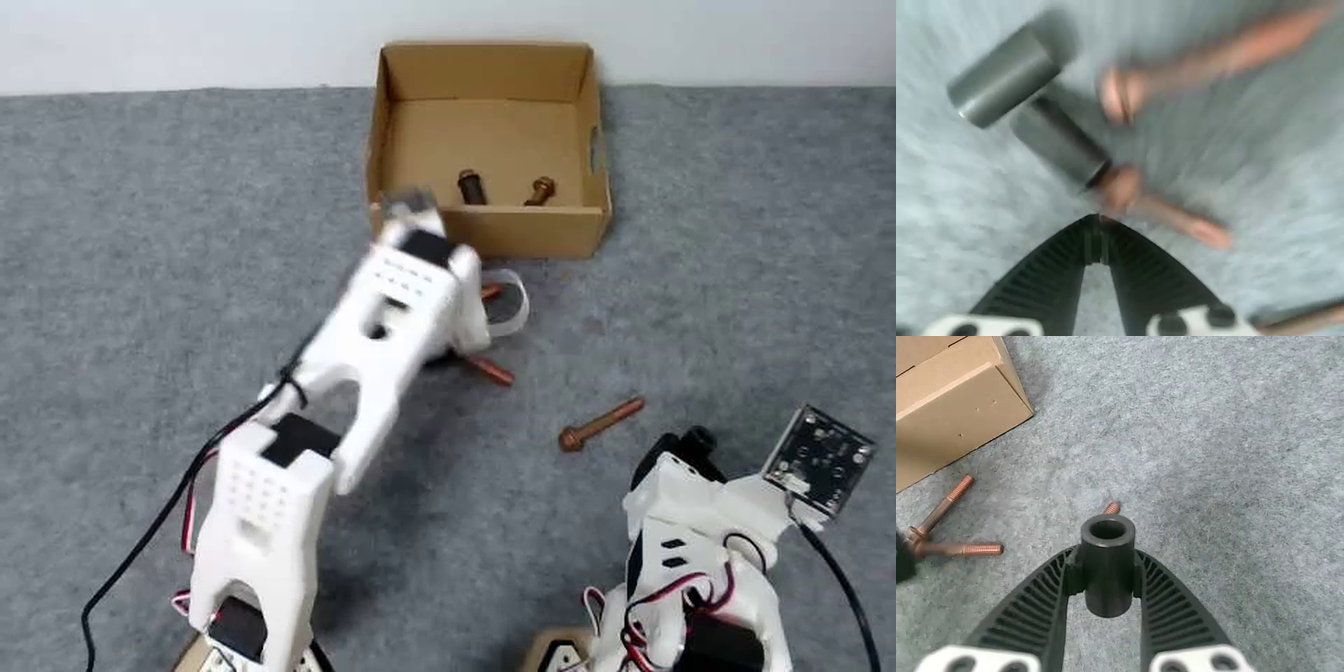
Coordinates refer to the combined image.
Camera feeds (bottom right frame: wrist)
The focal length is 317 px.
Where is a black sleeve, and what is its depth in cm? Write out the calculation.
Location: (1107, 591)
Endpoints: (1100, 616), (1102, 514)
Size in the image = √((1102 - 1100)² + (616 - 514)²) = 102 px
Real size ≈ 4.1 cm
Depth = focal length × real size / size in the image = 317 × 4.1 / 102 = 12.7 cm
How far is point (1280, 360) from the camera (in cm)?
27.1
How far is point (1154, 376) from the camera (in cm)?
29.7
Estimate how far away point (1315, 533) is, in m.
0.210
